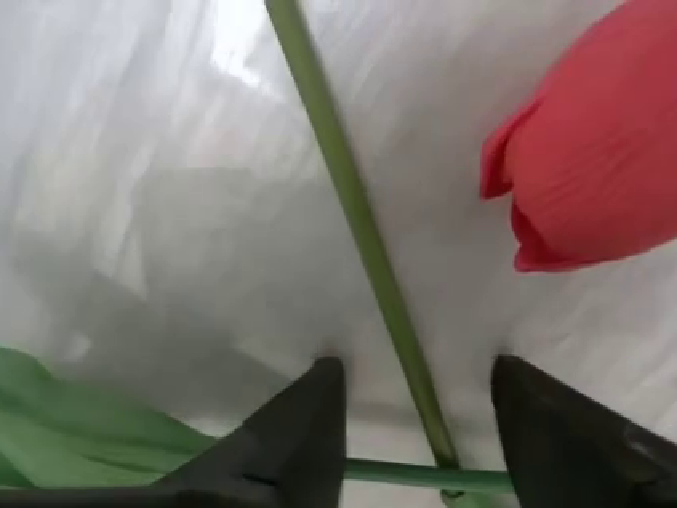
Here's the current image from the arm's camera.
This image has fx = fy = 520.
1. Fingertips to the thin green stem at (362, 225): how far? [cm]
3.8
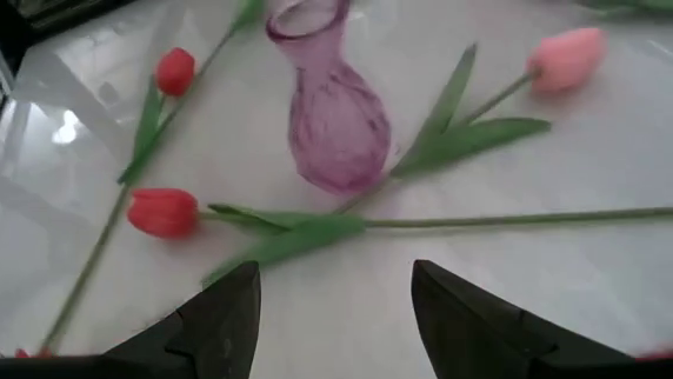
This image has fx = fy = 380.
2. Fingertips to the pink tulip: how far? [cm]
21.9
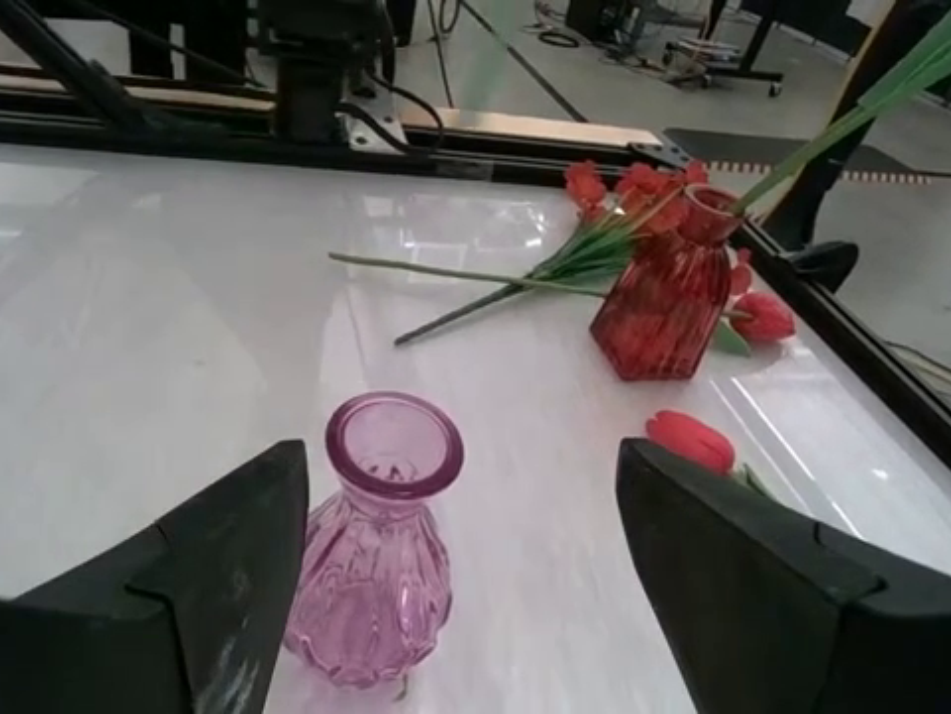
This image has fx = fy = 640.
3. Fingertips to the pink vase at (381, 536): how far? [cm]
8.5
